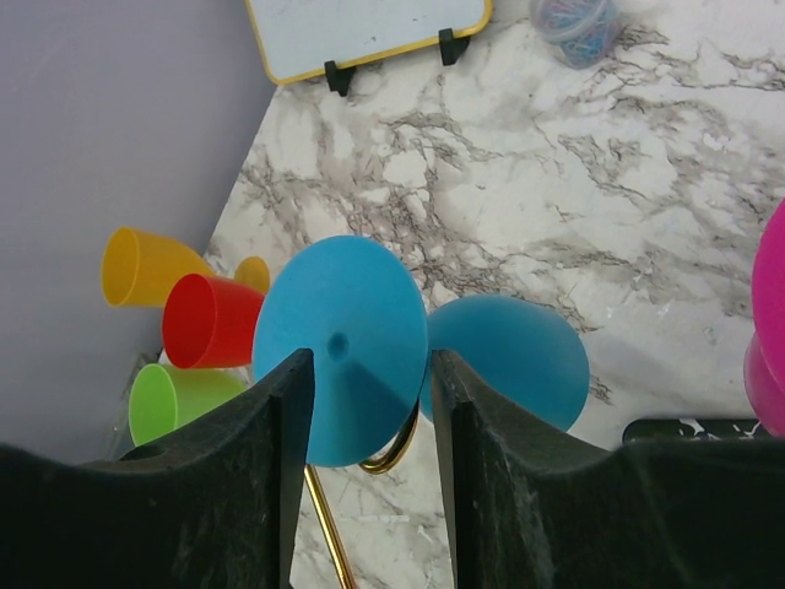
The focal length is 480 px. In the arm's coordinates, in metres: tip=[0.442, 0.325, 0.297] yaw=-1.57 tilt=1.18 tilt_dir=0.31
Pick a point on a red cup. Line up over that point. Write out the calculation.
Red cup: at (194, 330)
Spot straight below the gripper: (372, 355)
Gap right in the image ≈ -0.317 m
Gap up in the image ≈ 0.048 m
Image right, in the arm's axes = (cos(yaw), sin(yaw)) = (cos(-1.57), sin(-1.57)) = (0.001, -1.000)
Image up, in the arm's axes = (-sin(yaw), cos(yaw)) = (1.000, 0.001)
Move = gap right × image right + gap up × image up = -0.317 × (0.001, -1.000) + 0.048 × (1.000, 0.001) = (0.048, 0.317) m
Goal = tip + move = (0.442, 0.325) + (0.048, 0.317) = (0.490, 0.642) m
Length of the move = √(0.048² + 0.317²) = 0.321 m
Lined up before the move (within 0.02 m)? 0.321 ≥ 0.02, so no
